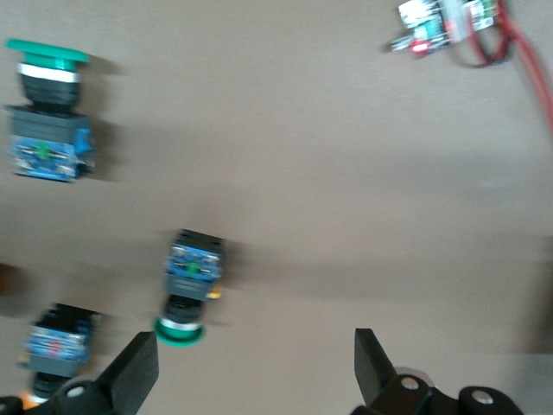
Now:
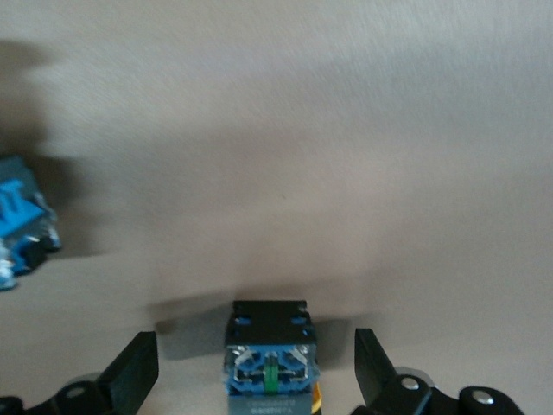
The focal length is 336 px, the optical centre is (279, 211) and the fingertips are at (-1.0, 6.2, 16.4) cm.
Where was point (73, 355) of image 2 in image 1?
[76, 240]
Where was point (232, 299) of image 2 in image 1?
[181, 227]
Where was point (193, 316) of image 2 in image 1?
[156, 231]
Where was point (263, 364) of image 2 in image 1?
[191, 260]
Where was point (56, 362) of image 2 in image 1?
[64, 242]
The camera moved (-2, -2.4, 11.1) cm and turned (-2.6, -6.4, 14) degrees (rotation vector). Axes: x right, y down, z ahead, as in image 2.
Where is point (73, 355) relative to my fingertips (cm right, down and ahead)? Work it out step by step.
Match in image 1: (76, 240)
Lens distortion: small
With the camera's turn undone = (76, 240) rotated by (2.6, 6.4, -14) degrees = (135, 264)
Disparity in y = 264 - 355 = -91 px
Pixels from centre = 264 - 211 = 53 px
Depth = (focal length * move down - pixels from centre * move ahead) / disparity = (336 * (-2.4) - 53 * 11.1) / (-91) = (-806.4 - 588.3) / (-91) = -1394.7 / (-91) = 15.3 cm
Right of the camera: about -9.5 cm
Down from the camera: about 6.7 cm
Offset = (right, down, depth) - fingertips = (-9.5, 6.7, 15.3) - (-1.0, 6.2, 16.4) = (-8.5, 0.5, -1.1) cm
Would closing now pinch that exact spot? no
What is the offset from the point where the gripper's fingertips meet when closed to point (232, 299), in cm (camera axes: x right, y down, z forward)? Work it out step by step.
Match in image 1: (181, 227)
Lens distortion: small
With the camera's turn undone = (181, 227) rotated by (2.6, 6.4, -14) degrees = (225, 230)
Disparity in y = 230 - 299 = -69 px
Pixels from centre = 230 - 211 = 19 px
Depth = (focal length * move down - pixels from centre * move ahead) / disparity = (336 * (-2.4) - 19 * 11.1) / (-69) = (-806.4 - 210.9) / (-69) = -1017.3 / (-69) = 14.7 cm
Right of the camera = (x - centre x) * depth / focal length = (232 - 279) * 14.7 / 336 = -2.1 cm
Down from the camera = (y - centre y) * depth / focal length = (299 - 211) * 14.7 / 336 = 3.8 cm
Offset = (right, down, depth) - fingertips = (-2.1, 3.8, 14.7) - (-1.0, 6.2, 16.4) = (-1.1, -2.4, -1.7) cm
Would closing now pinch that exact spot? no
